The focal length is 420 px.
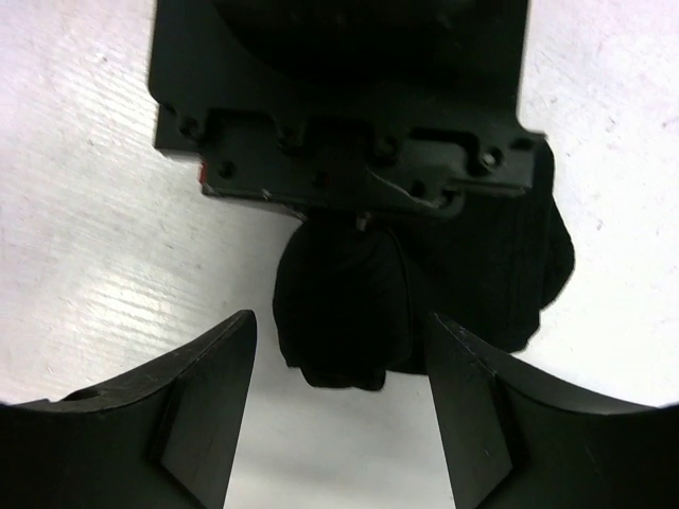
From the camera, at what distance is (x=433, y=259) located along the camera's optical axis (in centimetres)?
20.0

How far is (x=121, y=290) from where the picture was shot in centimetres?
17.9

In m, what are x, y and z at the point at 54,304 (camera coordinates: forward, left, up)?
(0.174, 0.119, -0.022)

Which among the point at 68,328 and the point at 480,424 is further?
the point at 68,328

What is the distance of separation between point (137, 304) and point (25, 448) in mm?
148

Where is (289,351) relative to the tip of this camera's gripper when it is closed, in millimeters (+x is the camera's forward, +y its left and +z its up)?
(19, 16, -21)

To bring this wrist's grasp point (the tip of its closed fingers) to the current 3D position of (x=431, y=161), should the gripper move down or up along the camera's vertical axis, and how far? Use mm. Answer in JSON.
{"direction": "up", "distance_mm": 37}

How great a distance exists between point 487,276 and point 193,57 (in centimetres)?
16.7

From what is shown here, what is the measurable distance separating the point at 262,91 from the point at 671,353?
11.22 inches

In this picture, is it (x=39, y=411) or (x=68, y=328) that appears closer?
(x=39, y=411)

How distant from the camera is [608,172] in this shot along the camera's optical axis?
8.98 inches

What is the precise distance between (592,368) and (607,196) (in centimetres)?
9.7

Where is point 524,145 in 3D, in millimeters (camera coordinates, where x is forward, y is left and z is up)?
(83, -37, 21)

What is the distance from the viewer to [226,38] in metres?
0.080

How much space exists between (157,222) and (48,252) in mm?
45

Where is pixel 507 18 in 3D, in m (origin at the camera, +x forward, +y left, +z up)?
(0.079, -0.033, 0.045)

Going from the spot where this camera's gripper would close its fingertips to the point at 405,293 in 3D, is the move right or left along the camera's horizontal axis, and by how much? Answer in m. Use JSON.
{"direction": "right", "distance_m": 0.031}

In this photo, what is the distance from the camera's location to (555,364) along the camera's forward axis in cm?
23.0

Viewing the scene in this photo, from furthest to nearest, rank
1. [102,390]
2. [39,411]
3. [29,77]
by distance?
[29,77] → [102,390] → [39,411]

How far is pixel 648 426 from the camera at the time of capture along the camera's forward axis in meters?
0.039

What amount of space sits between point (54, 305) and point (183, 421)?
0.438 feet

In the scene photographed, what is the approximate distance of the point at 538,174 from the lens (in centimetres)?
19.8

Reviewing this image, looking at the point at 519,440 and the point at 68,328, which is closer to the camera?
the point at 519,440

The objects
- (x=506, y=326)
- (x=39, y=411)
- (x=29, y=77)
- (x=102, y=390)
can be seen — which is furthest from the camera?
(x=506, y=326)

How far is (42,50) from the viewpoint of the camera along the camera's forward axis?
0.167 metres

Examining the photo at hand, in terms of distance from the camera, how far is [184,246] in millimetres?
184

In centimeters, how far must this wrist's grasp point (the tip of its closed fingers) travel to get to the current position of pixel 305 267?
1.9
